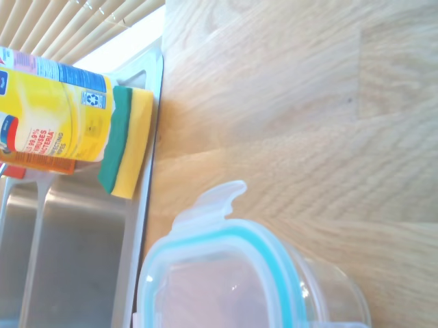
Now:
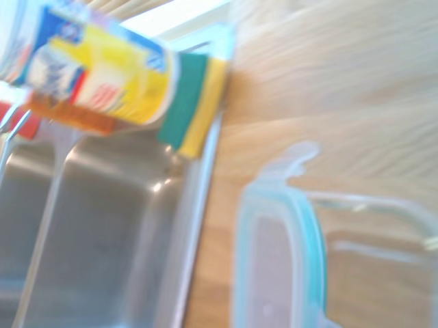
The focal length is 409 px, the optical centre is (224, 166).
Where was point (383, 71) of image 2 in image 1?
[284, 94]
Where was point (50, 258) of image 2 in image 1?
[39, 301]
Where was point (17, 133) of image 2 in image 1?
[7, 176]
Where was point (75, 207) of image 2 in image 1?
[58, 247]
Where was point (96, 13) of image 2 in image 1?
[22, 58]
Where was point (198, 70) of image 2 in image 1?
[123, 106]
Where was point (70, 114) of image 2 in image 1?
[28, 159]
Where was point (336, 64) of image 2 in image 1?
[244, 88]
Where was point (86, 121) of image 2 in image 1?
[47, 163]
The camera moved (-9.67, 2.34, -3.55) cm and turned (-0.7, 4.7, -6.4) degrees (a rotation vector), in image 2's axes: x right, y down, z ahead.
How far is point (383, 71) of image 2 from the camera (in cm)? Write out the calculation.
Same point in image 1: (284, 94)
Lens distortion: small
Without the rotation = (284, 94) rotated by (0.7, -4.7, 6.4) degrees = (258, 95)
Disparity in x = 258 - 383 = -125 px
Pixels from centre = 258 - 224 = 34 px
Depth = (focal length · move right - pixels from centre · move ahead) / disparity = (409 · (-9.67) - 34 · (-3.55)) / (-125) = (-3955.03 - (-120.7)) / (-125) = -3834.33 / (-125) = 30.7 cm
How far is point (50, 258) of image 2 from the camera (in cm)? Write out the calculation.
Same point in image 1: (39, 301)
Lens distortion: small
Without the rotation = (39, 301) rotated by (0.7, -4.7, 6.4) degrees = (-17, 277)
Disparity in x = -17 - 50 = -67 px
Pixels from centre = -17 - 224 = -241 px
Depth = (focal length · move right - pixels from centre · move ahead) / disparity = (409 · (-9.67) - (-241) · (-3.55)) / (-67) = (-3955.03 - 855.55) / (-67) = -4810.58 / (-67) = 71.8 cm
